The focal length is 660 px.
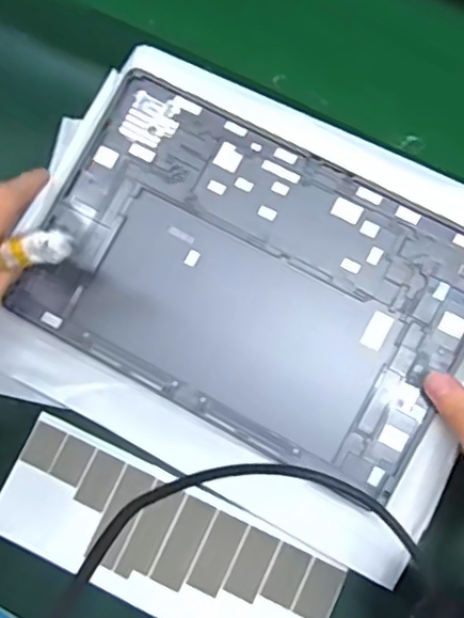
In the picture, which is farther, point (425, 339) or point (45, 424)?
point (45, 424)

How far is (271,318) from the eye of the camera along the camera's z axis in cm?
39.0

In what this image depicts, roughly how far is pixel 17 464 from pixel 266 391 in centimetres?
17.3

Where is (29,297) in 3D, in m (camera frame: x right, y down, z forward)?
(-0.122, -0.007, 0.400)

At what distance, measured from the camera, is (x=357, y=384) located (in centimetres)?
37.9

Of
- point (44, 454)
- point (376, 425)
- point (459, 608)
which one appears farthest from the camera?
point (44, 454)

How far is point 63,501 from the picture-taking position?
0.421 meters

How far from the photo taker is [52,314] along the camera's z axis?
401 millimetres

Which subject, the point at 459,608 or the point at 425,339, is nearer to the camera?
the point at 459,608

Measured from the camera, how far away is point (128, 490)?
1.373ft

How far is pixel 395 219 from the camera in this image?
0.389 meters

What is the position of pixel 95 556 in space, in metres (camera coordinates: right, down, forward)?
(-0.045, 0.081, 0.214)

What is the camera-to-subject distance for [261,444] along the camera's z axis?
1.227ft

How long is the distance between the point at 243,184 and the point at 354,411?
150mm

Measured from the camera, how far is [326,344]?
38.4 cm

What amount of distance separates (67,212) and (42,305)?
5.9 cm

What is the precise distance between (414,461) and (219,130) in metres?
0.226

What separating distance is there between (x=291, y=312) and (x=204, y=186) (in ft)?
0.306

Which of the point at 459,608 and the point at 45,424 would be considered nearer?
the point at 459,608

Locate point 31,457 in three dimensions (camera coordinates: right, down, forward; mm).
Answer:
(-130, 96, 427)

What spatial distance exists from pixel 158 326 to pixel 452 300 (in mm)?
172

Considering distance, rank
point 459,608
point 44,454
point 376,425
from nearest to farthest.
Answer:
point 459,608 → point 376,425 → point 44,454

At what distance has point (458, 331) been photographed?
0.374 m
